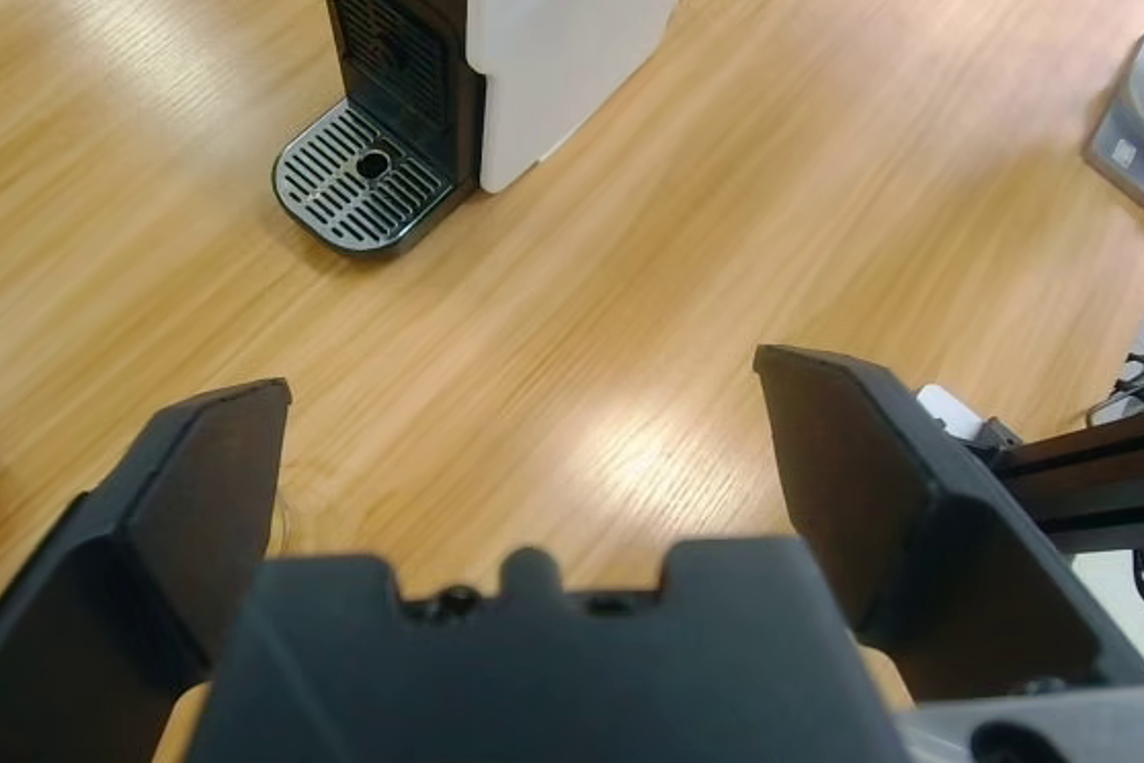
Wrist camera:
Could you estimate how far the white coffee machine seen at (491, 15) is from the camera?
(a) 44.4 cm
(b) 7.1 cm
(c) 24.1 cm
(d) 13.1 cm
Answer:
c
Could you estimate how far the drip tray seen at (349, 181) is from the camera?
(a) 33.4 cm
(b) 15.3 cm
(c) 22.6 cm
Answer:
a
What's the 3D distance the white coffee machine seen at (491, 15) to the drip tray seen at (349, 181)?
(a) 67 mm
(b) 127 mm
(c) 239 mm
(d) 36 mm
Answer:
b
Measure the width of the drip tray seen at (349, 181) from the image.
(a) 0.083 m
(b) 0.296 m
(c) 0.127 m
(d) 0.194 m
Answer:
a
